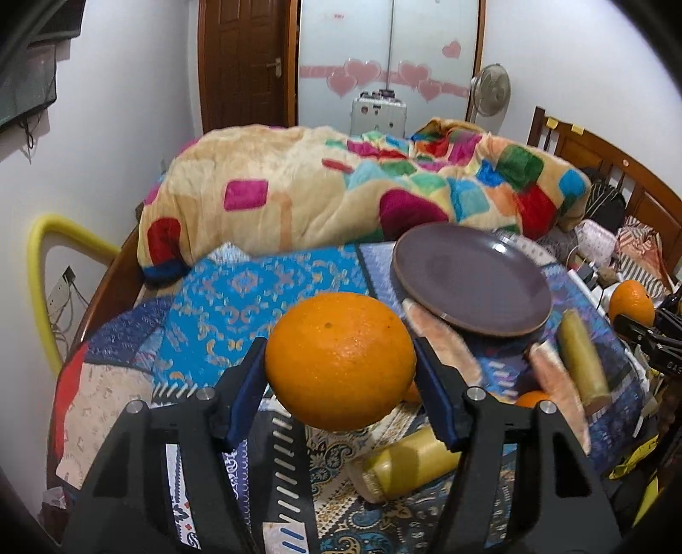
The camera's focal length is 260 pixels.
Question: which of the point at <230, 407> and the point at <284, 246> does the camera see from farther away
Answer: point at <284, 246>

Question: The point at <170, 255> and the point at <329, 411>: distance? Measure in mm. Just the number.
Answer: 554

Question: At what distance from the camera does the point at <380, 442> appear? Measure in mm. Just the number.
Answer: 148

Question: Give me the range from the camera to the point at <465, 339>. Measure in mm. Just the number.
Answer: 213

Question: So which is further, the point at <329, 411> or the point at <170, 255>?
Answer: point at <170, 255>

